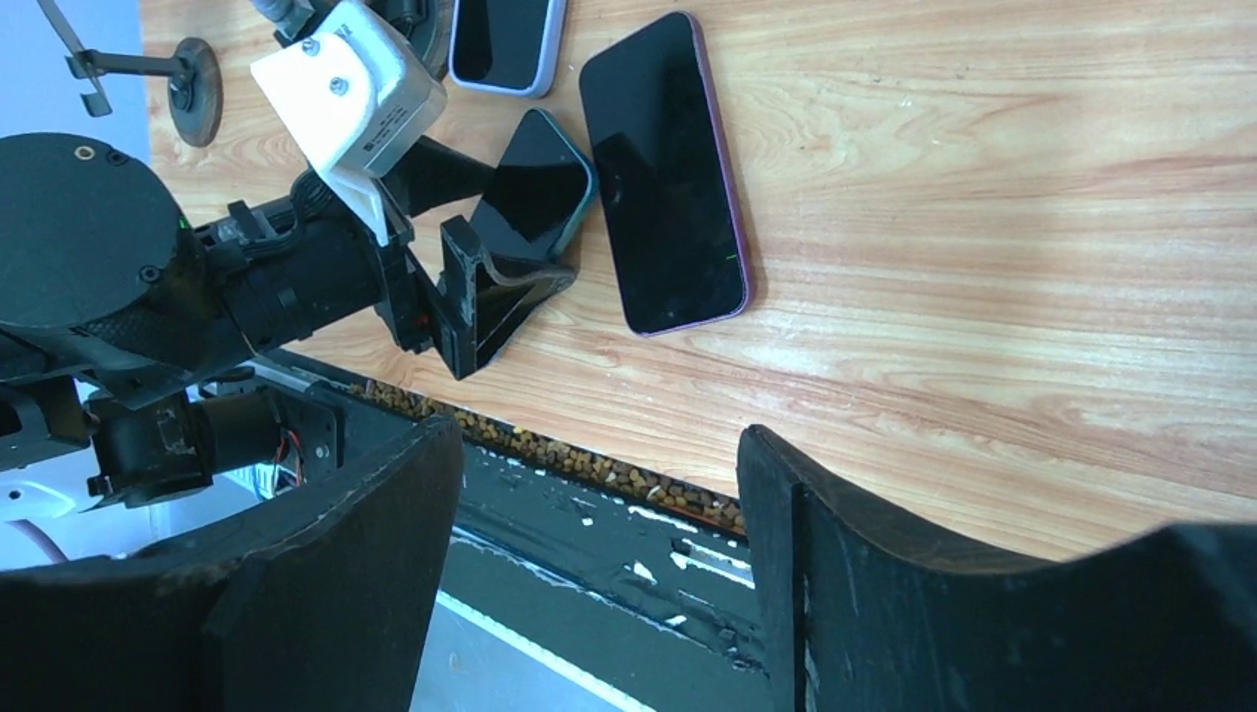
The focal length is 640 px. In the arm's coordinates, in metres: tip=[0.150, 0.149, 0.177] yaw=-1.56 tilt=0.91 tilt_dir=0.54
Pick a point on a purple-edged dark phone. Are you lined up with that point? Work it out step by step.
Purple-edged dark phone: at (652, 117)
Where the gripper would land if lowered straight down: (814, 351)
Offset right in the image ≈ -0.079 m
Offset up in the image ≈ 0.110 m
Image right, in the arm's axes = (cos(yaw), sin(yaw)) = (cos(-1.56), sin(-1.56)) = (0.011, -1.000)
Image up, in the arm's axes = (-sin(yaw), cos(yaw)) = (1.000, 0.011)
Move = offset right * image right + offset up * image up = -0.079 * (0.011, -1.000) + 0.110 * (1.000, 0.011) = (0.109, 0.080) m
New position = tip + move = (0.150, 0.149) + (0.109, 0.080) = (0.259, 0.229) m
Distance to move = sqrt(0.109^2 + 0.080^2) = 0.135 m
Lined up (within 0.02 m)? 0.135 >= 0.02, so no
